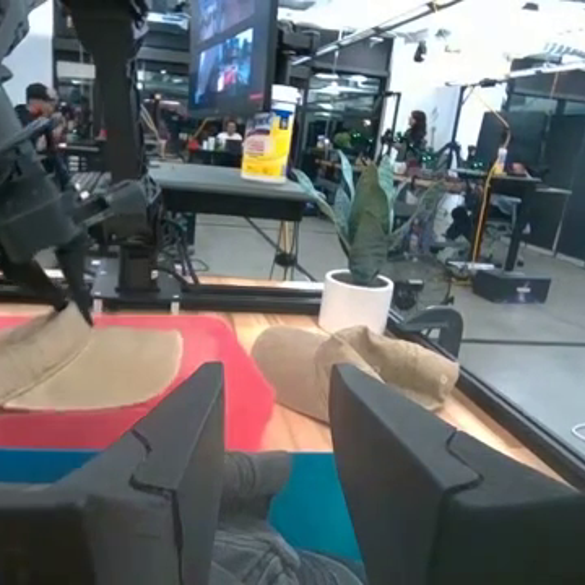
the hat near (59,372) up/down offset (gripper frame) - Down 141 millimetres
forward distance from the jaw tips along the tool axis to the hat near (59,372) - 259 millimetres
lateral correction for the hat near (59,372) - Left 144 millimetres
